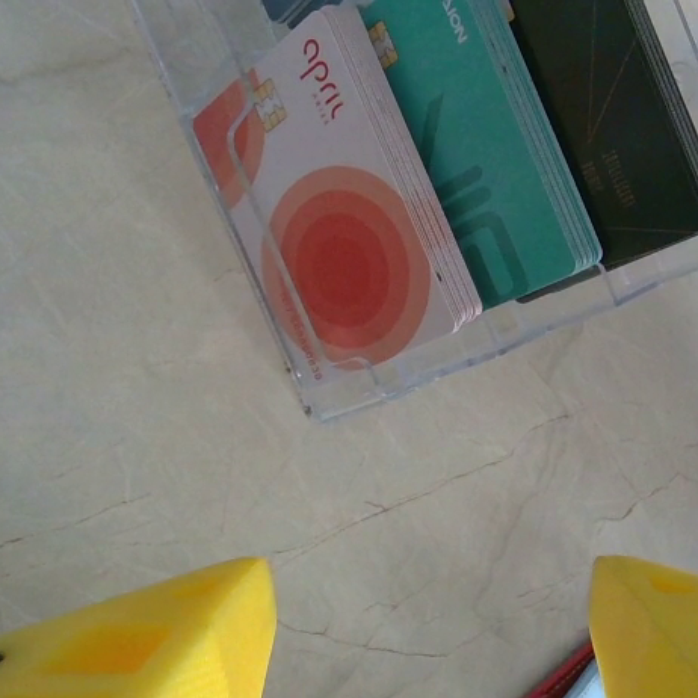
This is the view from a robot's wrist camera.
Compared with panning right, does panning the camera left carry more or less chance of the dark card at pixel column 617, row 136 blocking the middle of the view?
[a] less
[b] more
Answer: [a]
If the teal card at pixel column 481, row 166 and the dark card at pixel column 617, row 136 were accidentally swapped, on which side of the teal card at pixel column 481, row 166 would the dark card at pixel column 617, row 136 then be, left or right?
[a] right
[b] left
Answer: [b]
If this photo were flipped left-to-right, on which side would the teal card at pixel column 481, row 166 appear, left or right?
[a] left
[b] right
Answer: [a]
